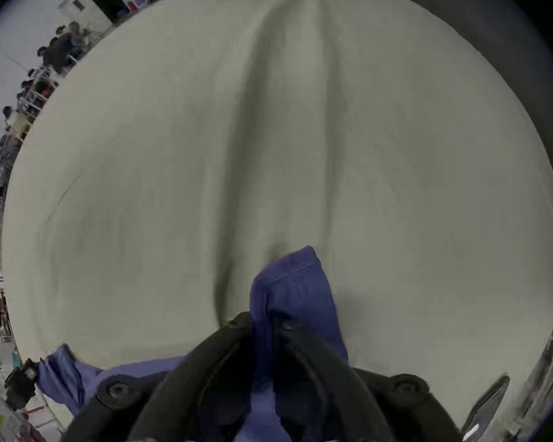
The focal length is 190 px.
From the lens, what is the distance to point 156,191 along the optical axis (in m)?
0.118

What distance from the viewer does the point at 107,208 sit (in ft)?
0.376

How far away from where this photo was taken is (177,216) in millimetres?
118

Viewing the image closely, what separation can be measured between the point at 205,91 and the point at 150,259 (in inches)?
5.40

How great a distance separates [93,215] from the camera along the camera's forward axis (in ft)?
0.370

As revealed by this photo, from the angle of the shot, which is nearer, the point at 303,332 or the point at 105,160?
the point at 303,332

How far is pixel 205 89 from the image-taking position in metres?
0.126

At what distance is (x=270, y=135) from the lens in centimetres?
12.4

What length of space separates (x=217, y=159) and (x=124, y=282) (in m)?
0.117

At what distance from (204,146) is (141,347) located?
15.9 cm

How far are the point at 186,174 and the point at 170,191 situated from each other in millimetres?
16

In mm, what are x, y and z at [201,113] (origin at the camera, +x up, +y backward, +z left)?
(83, -124, 55)

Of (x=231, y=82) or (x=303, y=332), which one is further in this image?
(x=231, y=82)

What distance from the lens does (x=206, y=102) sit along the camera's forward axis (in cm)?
12.5

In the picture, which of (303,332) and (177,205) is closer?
(303,332)

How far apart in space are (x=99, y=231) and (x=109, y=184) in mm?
40

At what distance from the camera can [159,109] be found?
12.5 cm

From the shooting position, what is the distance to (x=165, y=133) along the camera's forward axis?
0.123 m

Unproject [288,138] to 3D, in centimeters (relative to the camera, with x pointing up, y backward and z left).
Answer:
(5.7, -12.5, -0.9)

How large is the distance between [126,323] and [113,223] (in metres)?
0.082

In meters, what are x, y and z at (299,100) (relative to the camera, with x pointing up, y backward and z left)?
(0.091, -0.127, -0.018)
